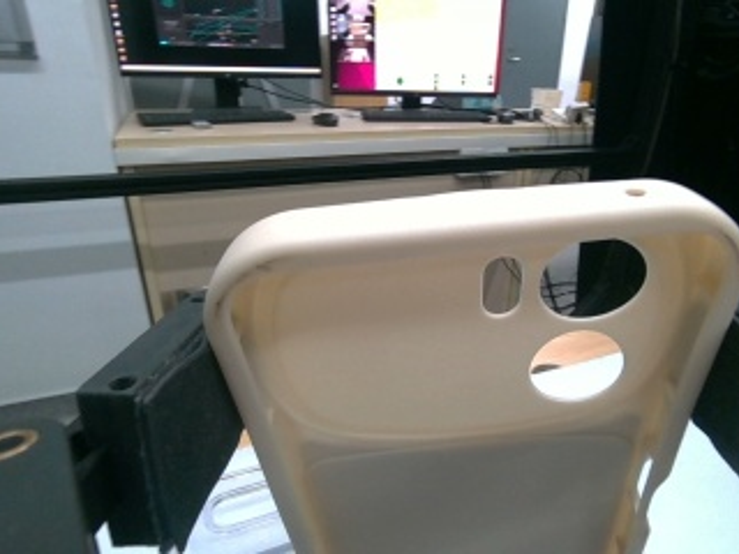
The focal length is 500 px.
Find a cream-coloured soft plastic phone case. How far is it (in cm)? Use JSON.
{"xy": [426, 458], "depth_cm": 9.3}
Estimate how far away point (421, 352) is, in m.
0.083
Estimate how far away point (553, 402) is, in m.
0.091
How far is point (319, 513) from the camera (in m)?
0.096
